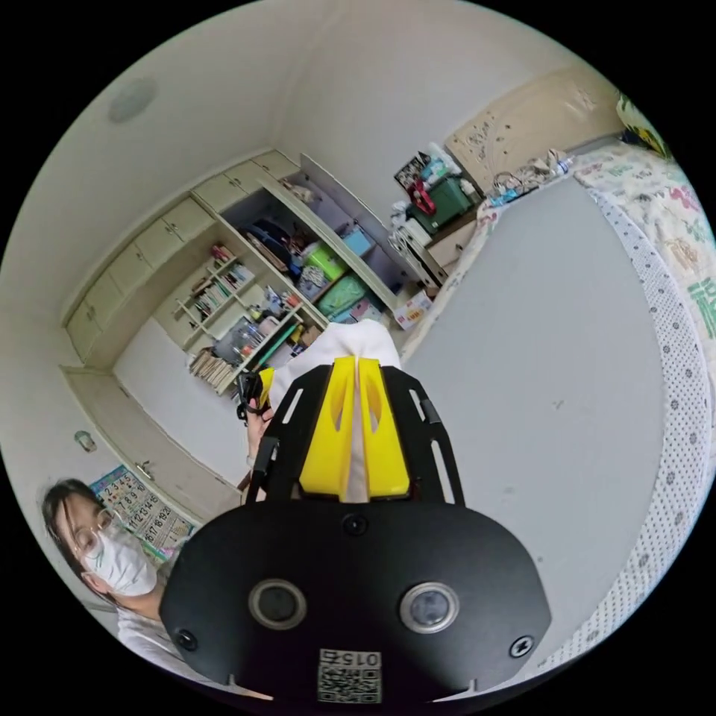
Give the depth of the point at (201, 224) relative to the camera. Measure in metres. Answer: 1.76 m.
Roughly how far is the point at (191, 281) from the point at (338, 294) in the actual scene? Measure in metres. Answer: 2.05 m.
Please tell me the depth of the point at (338, 294) as seen from the camera. Measure in metres. Answer: 2.44 m.
